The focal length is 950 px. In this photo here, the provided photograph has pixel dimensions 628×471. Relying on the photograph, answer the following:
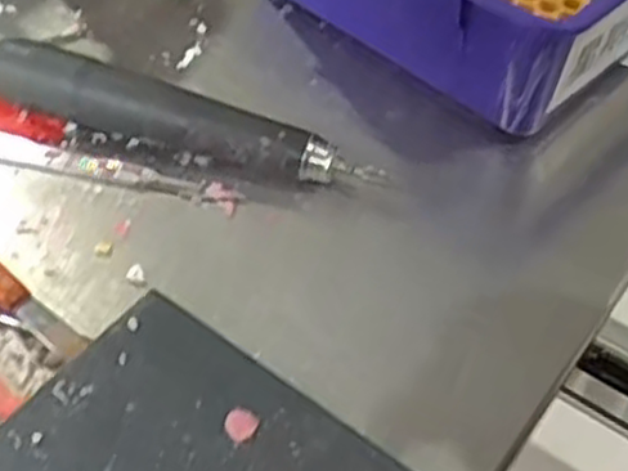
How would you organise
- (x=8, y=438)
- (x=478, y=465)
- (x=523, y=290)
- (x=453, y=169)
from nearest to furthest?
(x=8, y=438)
(x=478, y=465)
(x=523, y=290)
(x=453, y=169)

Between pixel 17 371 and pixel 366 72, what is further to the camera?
pixel 366 72

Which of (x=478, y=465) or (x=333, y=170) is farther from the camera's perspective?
(x=333, y=170)

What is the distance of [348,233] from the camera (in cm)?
34.5

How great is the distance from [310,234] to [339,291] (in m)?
0.027

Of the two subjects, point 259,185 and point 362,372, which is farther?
point 259,185

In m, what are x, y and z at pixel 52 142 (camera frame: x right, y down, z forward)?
(-0.102, -0.036, 0.367)

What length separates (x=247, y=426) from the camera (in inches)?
7.88

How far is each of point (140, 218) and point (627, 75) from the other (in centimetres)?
20.9

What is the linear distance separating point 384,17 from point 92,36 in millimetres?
132

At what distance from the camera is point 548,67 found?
0.335 meters

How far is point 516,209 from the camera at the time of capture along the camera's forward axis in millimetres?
363

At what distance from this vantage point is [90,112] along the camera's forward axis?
36.7 cm

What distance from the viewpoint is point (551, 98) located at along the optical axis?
354mm

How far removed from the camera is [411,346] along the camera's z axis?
0.320 meters

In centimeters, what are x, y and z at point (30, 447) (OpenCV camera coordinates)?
(-5.8, 4.3, 19.6)

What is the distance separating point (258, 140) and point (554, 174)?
0.381 ft

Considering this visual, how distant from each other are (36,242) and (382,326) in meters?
0.128

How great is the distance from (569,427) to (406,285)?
6.34 inches

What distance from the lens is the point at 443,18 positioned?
354 millimetres

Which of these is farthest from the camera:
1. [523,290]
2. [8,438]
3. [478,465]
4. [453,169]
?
[453,169]

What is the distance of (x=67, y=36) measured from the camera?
0.413m

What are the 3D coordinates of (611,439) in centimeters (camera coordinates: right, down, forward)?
(13.7, 9.3, 44.5)
